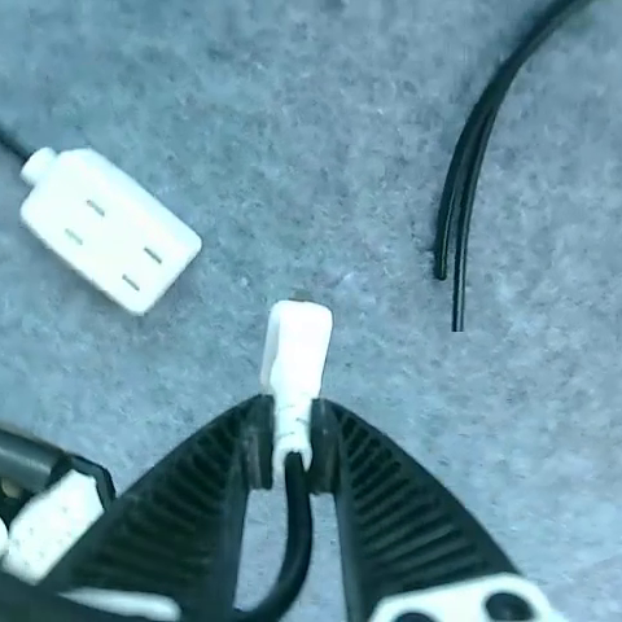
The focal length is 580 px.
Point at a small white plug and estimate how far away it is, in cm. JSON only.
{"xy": [96, 219], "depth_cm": 18.1}
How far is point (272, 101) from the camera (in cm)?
18.8
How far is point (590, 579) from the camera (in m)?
0.241
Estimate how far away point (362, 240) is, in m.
0.200
